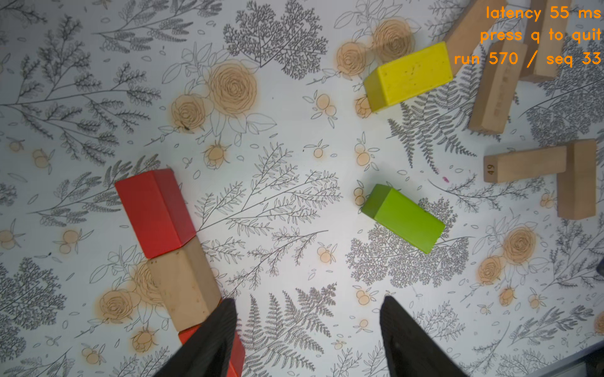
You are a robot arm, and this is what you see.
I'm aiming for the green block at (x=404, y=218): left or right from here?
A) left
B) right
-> B
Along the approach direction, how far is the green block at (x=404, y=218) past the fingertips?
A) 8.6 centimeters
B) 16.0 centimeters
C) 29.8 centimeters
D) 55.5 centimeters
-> A
